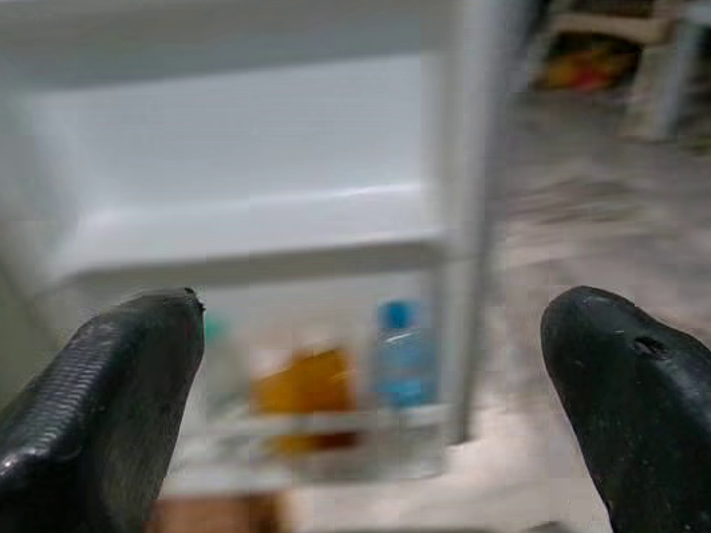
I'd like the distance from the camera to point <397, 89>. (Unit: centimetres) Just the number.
40.6
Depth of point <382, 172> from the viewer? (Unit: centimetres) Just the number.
44.6
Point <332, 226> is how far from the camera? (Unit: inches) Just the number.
17.2
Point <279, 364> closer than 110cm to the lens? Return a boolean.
True
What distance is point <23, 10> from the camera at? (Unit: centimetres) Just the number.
33.9
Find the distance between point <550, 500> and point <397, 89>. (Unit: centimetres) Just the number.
76.2
